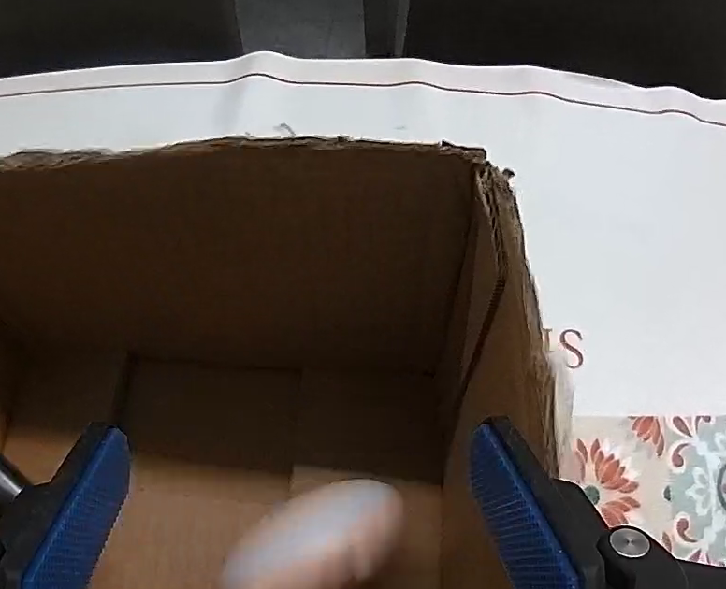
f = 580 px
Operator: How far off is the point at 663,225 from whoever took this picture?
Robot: 34.3cm.
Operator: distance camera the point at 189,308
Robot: Somewhere near 23.2cm.
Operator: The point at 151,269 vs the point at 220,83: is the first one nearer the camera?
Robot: yes
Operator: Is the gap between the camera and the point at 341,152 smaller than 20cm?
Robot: yes
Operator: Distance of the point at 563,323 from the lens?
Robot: 30.4cm.
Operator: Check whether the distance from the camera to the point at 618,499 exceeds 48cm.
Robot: no
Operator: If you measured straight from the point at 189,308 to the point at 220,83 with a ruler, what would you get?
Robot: Estimated: 26.8cm.
